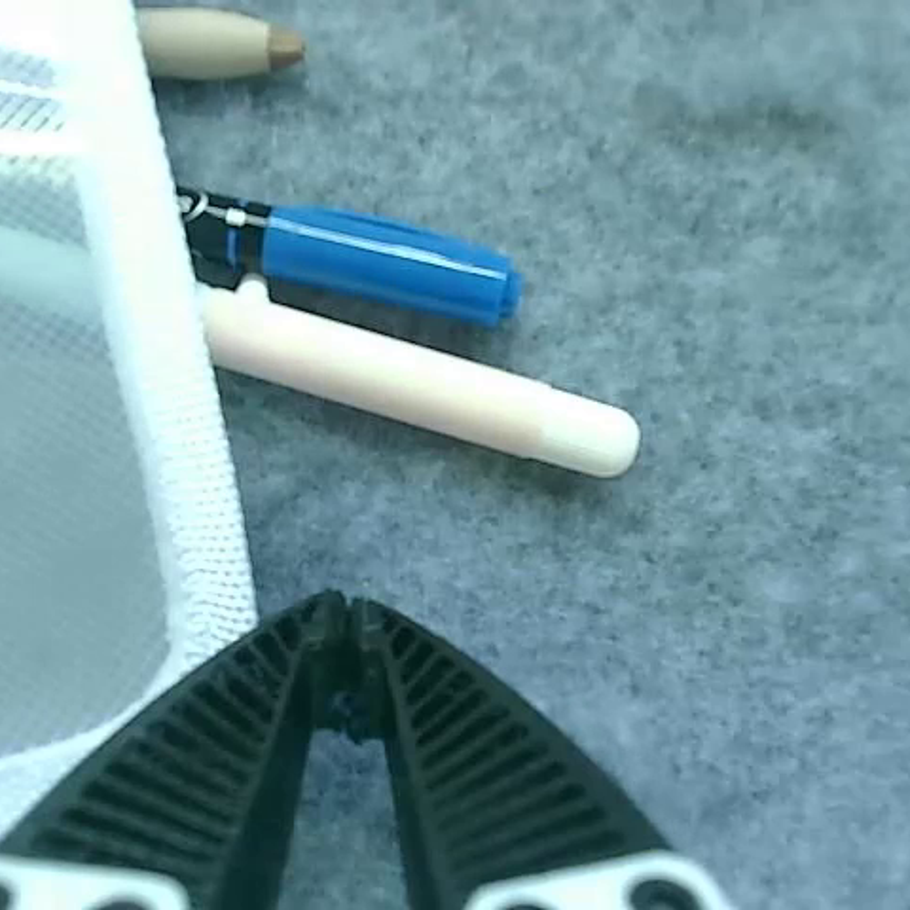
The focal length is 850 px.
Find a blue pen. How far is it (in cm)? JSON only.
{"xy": [368, 256], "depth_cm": 13.2}
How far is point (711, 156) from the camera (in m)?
0.145
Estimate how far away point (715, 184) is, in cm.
14.4
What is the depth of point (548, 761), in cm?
9.3
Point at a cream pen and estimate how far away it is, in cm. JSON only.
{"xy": [423, 389], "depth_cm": 13.1}
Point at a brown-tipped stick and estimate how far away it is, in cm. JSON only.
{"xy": [217, 38], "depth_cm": 14.1}
